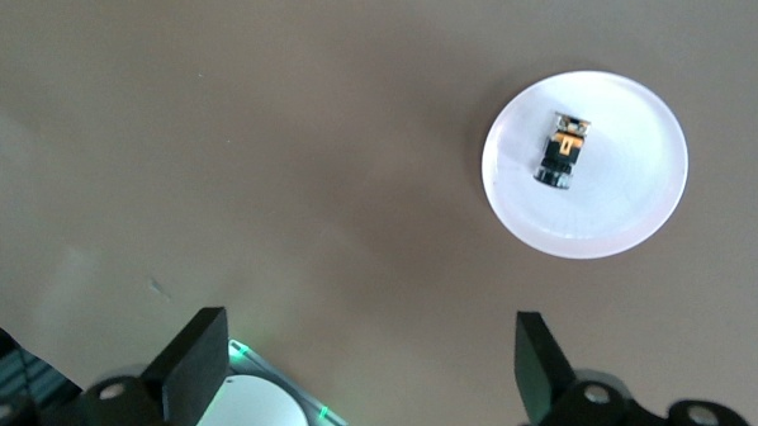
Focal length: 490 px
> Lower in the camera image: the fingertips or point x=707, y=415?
point x=707, y=415
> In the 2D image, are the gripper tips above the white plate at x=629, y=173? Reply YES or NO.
NO
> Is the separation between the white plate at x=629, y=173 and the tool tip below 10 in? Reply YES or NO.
NO
